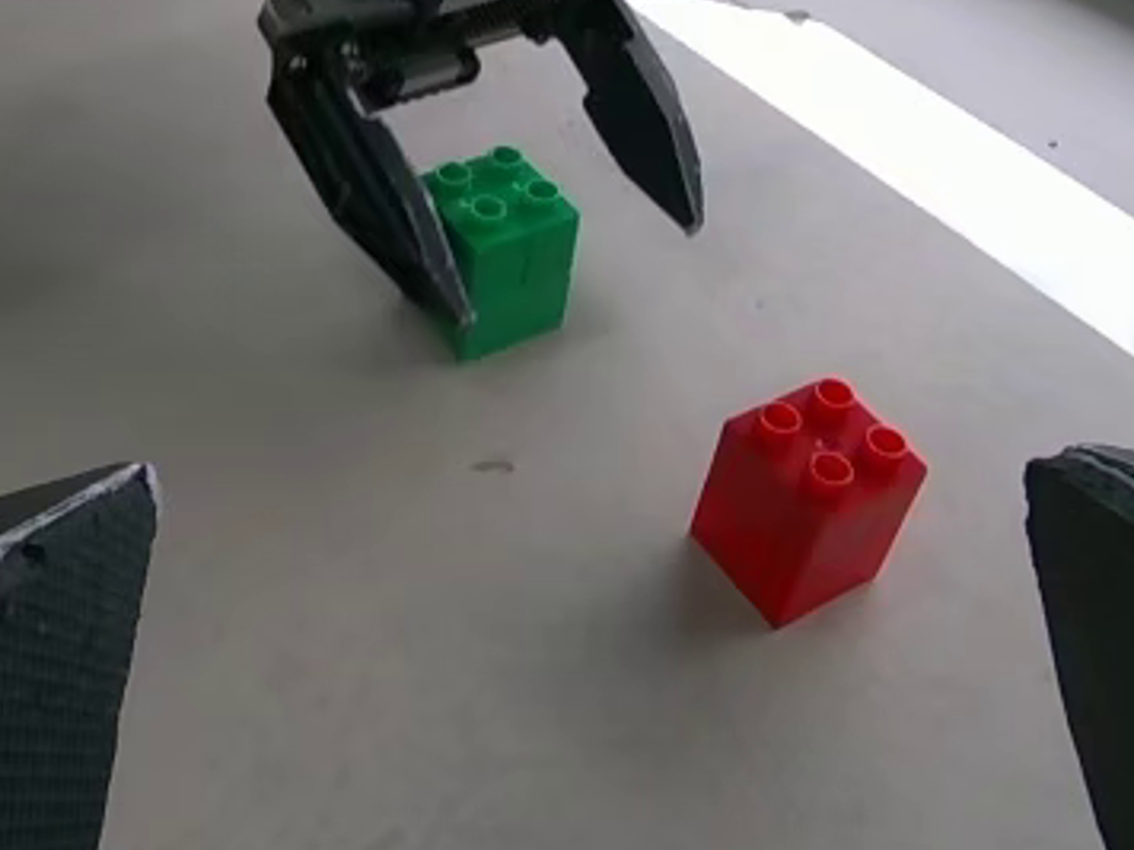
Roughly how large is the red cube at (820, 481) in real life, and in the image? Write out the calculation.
True span ≈ 4.6 cm
Opposite edges: (725, 568), (883, 425)
Apparent span = √((883 - 725)² + (568 - 425)²) = 213 px
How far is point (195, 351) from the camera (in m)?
0.307
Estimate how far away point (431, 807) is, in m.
0.229
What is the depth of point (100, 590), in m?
0.088
